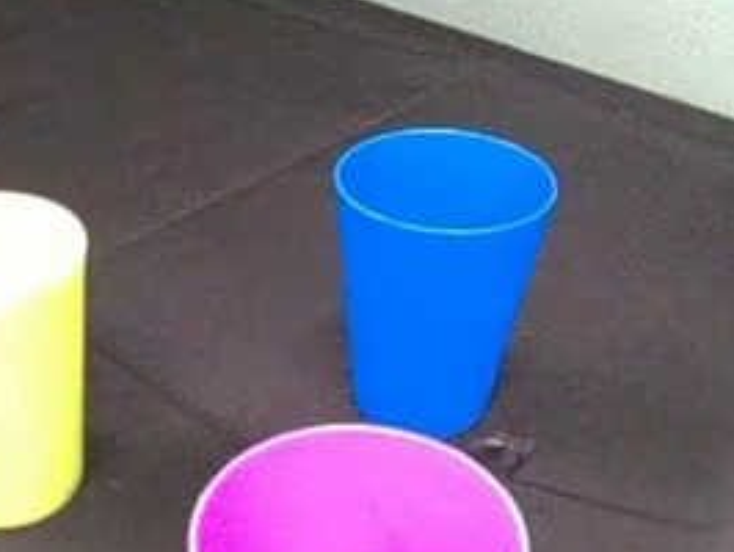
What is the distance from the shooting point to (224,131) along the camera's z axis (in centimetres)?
53.5

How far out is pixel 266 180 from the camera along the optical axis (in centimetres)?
49.6

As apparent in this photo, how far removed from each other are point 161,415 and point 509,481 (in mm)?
114

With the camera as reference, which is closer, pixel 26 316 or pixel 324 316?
pixel 26 316

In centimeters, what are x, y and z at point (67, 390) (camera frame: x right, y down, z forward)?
(-8.2, 3.1, 29.0)

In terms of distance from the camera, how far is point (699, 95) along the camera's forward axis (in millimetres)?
873

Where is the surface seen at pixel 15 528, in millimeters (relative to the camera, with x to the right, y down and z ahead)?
(-104, 74, 305)

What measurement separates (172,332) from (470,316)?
12.4 centimetres

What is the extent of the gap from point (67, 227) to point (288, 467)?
0.107m

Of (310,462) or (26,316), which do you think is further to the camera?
(26,316)

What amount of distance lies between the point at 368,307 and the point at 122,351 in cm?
10.3

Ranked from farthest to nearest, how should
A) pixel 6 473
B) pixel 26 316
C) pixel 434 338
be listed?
pixel 434 338 > pixel 6 473 > pixel 26 316

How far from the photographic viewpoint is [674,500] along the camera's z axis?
0.334 metres

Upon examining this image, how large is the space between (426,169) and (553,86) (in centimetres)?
25.3

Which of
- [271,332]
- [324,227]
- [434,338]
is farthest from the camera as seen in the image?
[324,227]

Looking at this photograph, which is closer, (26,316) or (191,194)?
(26,316)

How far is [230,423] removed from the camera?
351 mm

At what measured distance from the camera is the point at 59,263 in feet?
0.971

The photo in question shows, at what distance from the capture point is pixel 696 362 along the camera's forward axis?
1.295 ft

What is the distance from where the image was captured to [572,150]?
52.9 centimetres

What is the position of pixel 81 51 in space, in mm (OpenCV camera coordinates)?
(-160, -125, 614)

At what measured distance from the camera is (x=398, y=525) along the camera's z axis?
23.6cm

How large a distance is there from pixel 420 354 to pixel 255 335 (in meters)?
0.088
